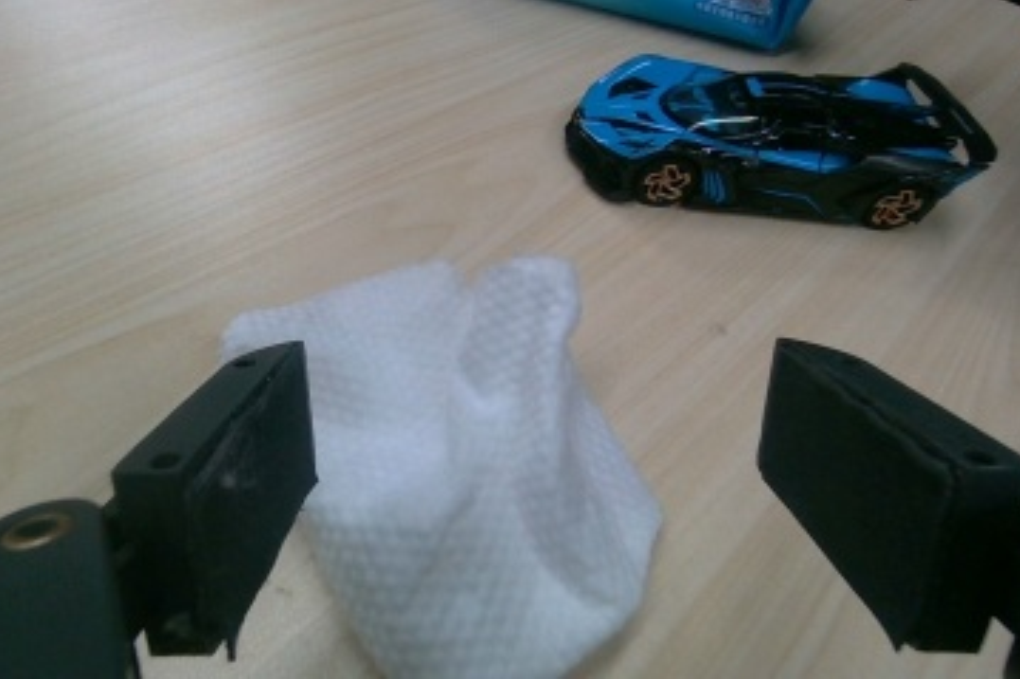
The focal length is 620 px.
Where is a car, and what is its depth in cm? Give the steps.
Location: (816, 146)
Edge pixels: (566, 135), (995, 149)
Span in the image = √((995 − 566)² + (149 − 135)²) = 429 px
Actual span ≈ 15.5 cm
Distance = focal length × actual span ÷ span in the image = 620 × 15.5 ÷ 429 = 22.4 cm
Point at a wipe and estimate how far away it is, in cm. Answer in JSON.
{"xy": [484, 515], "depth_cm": 12.9}
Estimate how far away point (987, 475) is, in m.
0.06
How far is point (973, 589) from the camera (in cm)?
6.5
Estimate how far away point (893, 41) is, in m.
0.34
